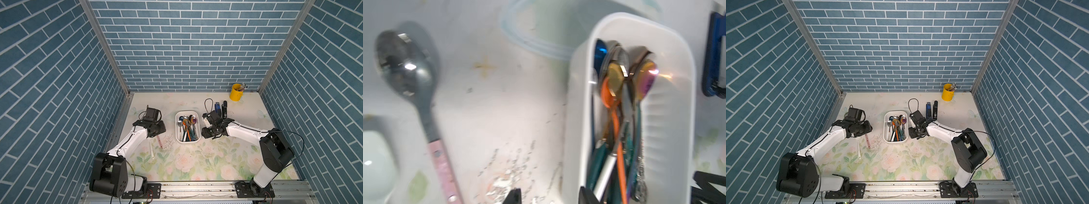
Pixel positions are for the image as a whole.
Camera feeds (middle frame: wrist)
tool tip to the white spoon at (364, 164) along axis - 3.9 centimetres
claw tip to the pink-handled spoon at (427, 119) distance - 14.6 centimetres
the white spoon at (364, 164) side-to-side offset - 16.1 centimetres to the left
